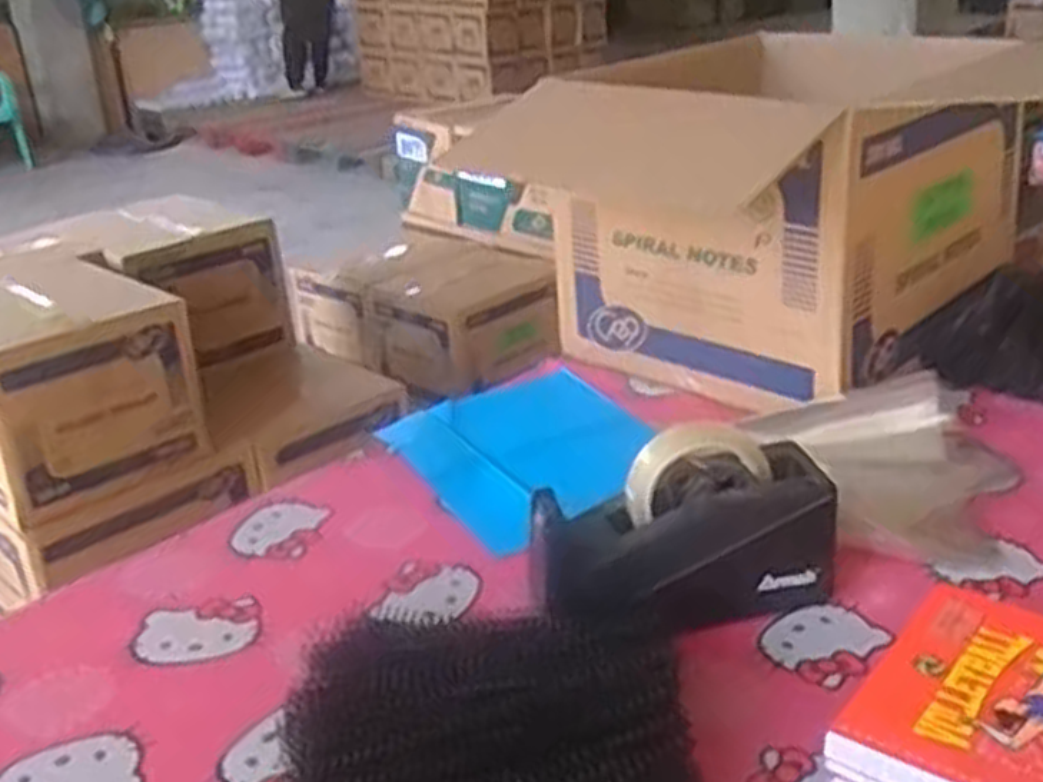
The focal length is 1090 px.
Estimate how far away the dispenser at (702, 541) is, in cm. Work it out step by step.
Opposite edges: (529, 530), (836, 530)
True size ≈ 20.2 cm
Size in the image = 836 - 529 = 307 px
Distance from the camera = focal length · true size / size in the image = 1090 · 20.2 / 307 = 71.7 cm
